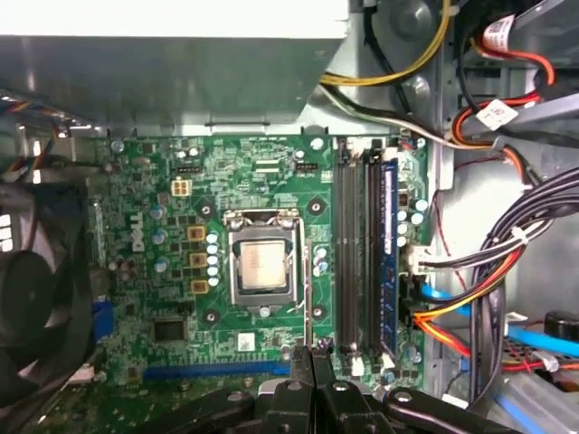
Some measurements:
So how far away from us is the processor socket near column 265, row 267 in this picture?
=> approx. 24.5cm
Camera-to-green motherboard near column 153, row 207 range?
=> approx. 23.7cm
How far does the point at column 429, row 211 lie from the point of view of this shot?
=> approx. 26.6cm
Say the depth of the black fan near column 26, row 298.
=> approx. 14.2cm
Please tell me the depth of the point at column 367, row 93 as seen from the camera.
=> approx. 25.4cm
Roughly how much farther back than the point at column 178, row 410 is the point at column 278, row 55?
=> approx. 2.1cm
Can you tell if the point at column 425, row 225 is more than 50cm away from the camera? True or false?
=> false
